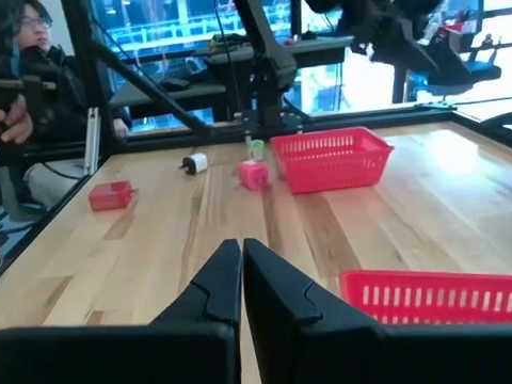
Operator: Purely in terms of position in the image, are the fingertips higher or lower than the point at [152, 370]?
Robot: Higher
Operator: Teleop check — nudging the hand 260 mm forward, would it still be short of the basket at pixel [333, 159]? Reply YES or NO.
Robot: YES
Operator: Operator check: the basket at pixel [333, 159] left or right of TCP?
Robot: Right
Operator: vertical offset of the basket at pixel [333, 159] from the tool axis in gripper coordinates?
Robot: Down 68 mm
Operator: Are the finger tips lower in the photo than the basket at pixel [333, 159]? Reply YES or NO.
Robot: YES
